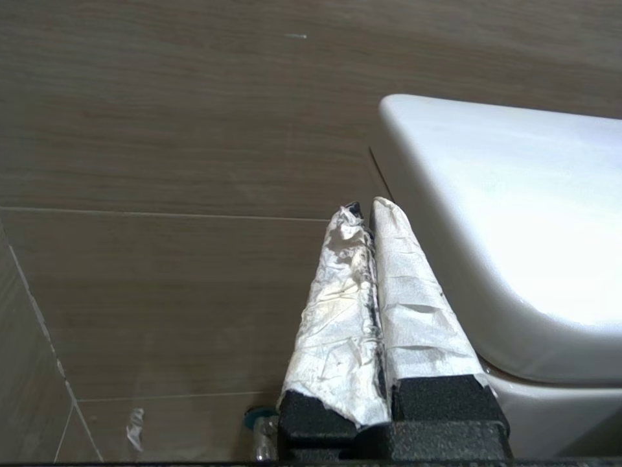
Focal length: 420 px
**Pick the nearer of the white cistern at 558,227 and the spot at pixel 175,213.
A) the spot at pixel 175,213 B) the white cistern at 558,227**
B) the white cistern at 558,227

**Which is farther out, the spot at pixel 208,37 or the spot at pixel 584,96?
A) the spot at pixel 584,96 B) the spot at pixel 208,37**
A) the spot at pixel 584,96

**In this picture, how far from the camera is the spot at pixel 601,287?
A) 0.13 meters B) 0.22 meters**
A) 0.13 meters

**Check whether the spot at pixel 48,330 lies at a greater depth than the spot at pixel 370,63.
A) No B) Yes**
B) Yes

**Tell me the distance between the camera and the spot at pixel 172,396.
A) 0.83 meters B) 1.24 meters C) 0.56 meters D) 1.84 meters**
C) 0.56 meters

